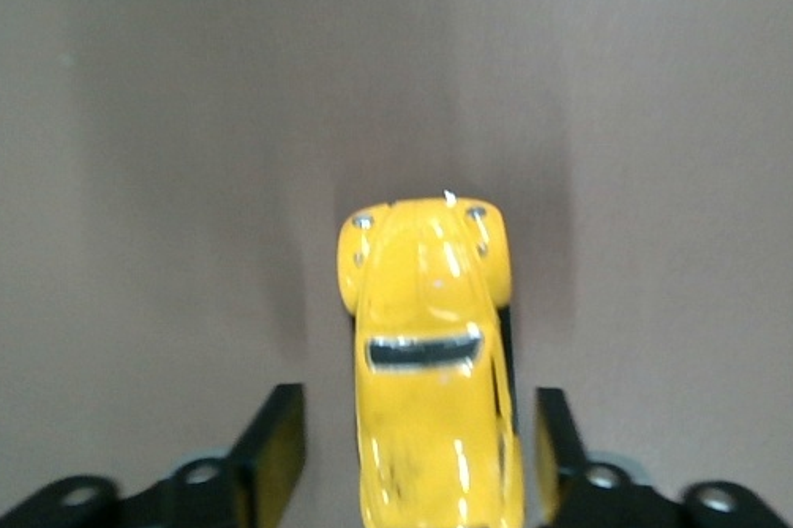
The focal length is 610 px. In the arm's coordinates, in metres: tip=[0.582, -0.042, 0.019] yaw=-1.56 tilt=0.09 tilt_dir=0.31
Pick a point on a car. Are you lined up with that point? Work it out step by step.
Car: pixel (427, 381)
Spot straight below the gripper: (423, 416)
Gap right in the picture ≈ 0.003 m
Gap up in the picture ≈ 0.017 m
Picture right, in the arm's axes = (cos(yaw), sin(yaw)) = (cos(-1.56), sin(-1.56)) = (0.011, -1.000)
Picture up, in the arm's axes = (-sin(yaw), cos(yaw)) = (1.000, 0.011)
Move = gap right × picture right + gap up × picture up = 0.003 × (0.011, -1.000) + 0.017 × (1.000, 0.011) = (0.017, -0.003) m
Goal = tip + move = (0.582, -0.042) + (0.017, -0.003) = (0.599, -0.045) m
Length of the move = √(0.017² + (-0.003)²) = 0.017 m
Lined up (within 0.02 m)? 0.017 < 0.02, so yes
